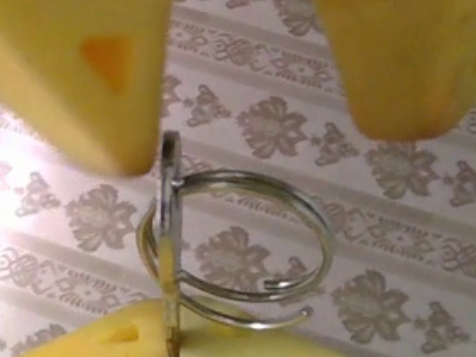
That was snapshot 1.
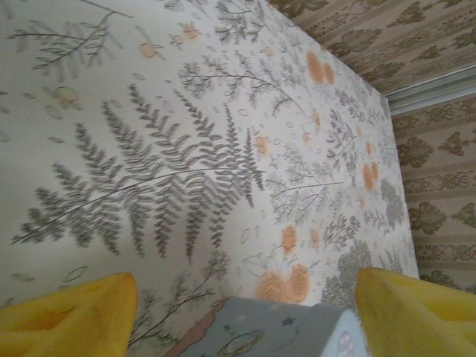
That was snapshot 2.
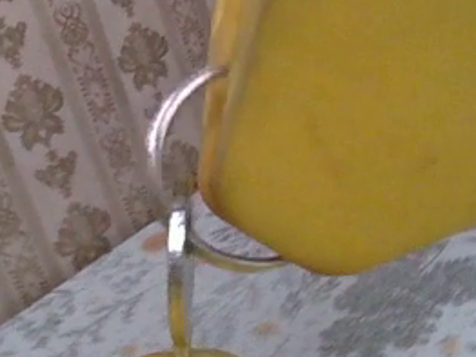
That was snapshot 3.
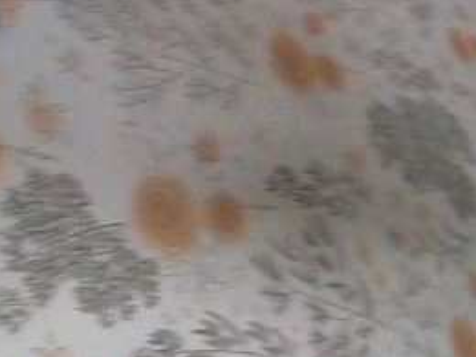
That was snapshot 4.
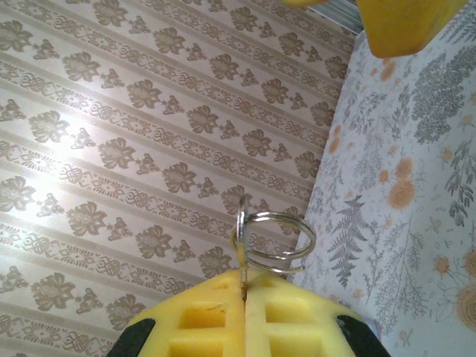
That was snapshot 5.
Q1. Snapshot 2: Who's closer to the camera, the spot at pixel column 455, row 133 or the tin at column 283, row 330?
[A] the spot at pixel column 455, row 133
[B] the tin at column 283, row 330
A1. B

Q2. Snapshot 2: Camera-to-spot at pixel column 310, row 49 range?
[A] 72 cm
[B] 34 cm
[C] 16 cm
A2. B

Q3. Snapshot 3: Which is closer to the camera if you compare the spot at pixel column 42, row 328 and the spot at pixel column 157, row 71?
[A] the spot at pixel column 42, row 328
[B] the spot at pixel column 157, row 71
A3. A

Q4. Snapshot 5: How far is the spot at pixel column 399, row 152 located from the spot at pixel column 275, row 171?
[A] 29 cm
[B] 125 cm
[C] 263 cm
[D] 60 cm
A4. A

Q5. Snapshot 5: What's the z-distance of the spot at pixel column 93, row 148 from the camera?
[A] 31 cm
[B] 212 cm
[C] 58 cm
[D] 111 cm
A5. C

